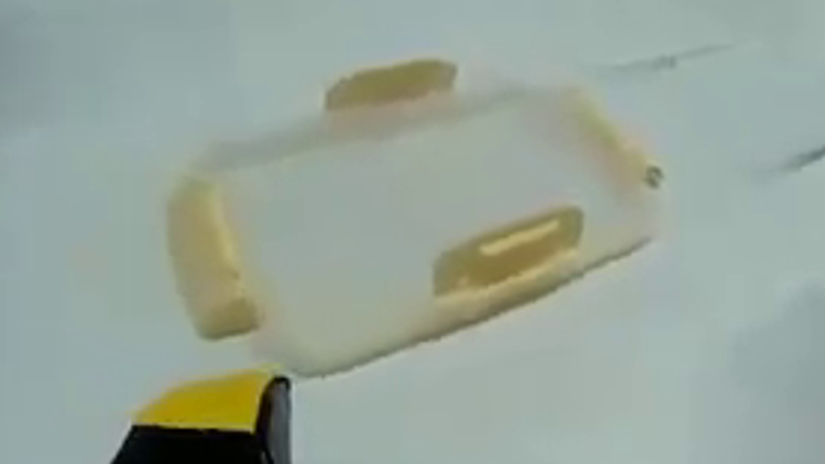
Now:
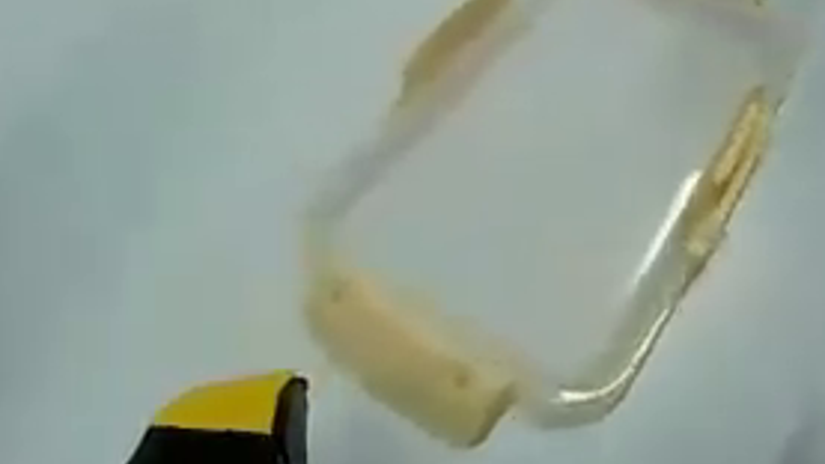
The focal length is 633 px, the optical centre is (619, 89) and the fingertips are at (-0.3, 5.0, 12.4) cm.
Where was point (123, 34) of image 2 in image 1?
out of view
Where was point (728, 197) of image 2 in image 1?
[504, 287]
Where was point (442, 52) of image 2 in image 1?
[364, 97]
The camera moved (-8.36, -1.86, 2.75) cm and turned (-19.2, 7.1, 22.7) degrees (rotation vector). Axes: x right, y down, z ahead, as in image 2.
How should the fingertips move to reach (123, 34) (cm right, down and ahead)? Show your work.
Match in image 1: out of view, so can't triangulate
Estimated depth ≈ 22.3 cm
Right of the camera ≈ -22.7 cm
Down from the camera ≈ -2.6 cm
Offset = (right, down, depth) - fingertips = (-22.7, -2.6, 22.3) - (-0.3, 5.0, 12.4) = (-22.4, -7.6, 9.9) cm
Would the fingertips close on that exact spot? no
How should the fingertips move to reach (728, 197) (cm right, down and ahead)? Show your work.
Match in image 1: (504, 287)
Lens distortion: small
With the camera's turn undone = (504, 287) rotated by (19.2, -7.1, -22.7) degrees = (474, 119)
Parallax in x = 474 - 728 = -254 px
Pixels from centre = 474 - 619 = -145 px
Depth = (focal length · move right - pixels from centre · move ahead) / parallax = (633 · (-8.36) - (-145) · 2.75) / (-254) = (-5291.88 - (-398.75)) / (-254) = -4893.13 / (-254) = 19.3 cm
Right of the camera = (x - centre x) · depth / focal length = (728 - 619) · 19.3 / 633 = 3.3 cm
Down from the camera = (y - centre y) · depth / focal length = (197 - 89) · 19.3 / 633 = 3.3 cm
Offset = (right, down, depth) - fingertips = (3.3, 3.3, 19.3) - (-0.3, 5.0, 12.4) = (3.6, -1.7, 6.9) cm
Would the fingertips close on that exact spot? no
